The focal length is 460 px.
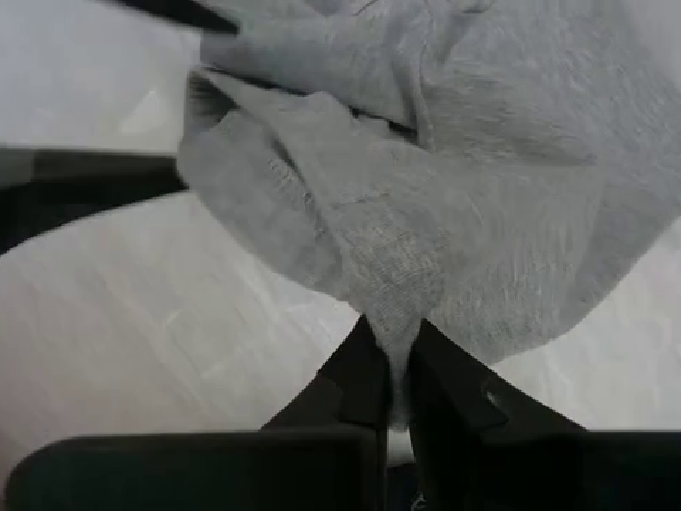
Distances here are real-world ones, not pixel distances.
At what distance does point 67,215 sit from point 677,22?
0.794ft

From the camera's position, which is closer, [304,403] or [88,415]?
[304,403]

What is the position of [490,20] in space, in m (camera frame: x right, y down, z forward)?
(0.067, -0.105, 0.204)

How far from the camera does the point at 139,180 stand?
0.421 feet

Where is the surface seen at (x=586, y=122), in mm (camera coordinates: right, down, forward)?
(110, -59, 203)

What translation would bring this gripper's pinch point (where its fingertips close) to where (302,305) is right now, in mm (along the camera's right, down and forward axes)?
(-34, 8, 151)

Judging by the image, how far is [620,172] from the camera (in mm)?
204

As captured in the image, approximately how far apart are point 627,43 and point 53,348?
371 millimetres

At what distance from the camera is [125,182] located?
127 mm

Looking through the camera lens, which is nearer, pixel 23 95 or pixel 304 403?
pixel 304 403

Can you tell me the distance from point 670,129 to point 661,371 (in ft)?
0.386

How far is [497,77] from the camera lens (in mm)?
198

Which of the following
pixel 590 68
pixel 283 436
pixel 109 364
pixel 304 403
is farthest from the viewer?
pixel 109 364

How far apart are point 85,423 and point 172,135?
0.212m

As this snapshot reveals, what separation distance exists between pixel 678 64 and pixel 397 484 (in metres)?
0.248

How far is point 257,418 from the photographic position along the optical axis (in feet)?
0.937

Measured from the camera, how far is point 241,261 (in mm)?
263

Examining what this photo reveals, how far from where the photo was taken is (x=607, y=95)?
0.658 ft

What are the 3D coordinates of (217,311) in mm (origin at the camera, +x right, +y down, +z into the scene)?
(-73, 33, 274)

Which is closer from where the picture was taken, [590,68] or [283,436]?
[283,436]

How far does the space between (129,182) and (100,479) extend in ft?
0.348

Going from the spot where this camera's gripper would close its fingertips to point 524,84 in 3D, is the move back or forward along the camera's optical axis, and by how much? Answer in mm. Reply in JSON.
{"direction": "forward", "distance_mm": 91}

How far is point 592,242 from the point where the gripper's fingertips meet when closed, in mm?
142

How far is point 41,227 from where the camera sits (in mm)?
119

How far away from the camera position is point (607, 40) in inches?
7.66

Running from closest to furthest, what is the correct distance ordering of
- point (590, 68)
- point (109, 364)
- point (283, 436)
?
1. point (283, 436)
2. point (590, 68)
3. point (109, 364)

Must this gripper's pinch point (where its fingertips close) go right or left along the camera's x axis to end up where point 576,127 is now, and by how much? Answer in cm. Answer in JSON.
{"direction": "right", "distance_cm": 9.3}
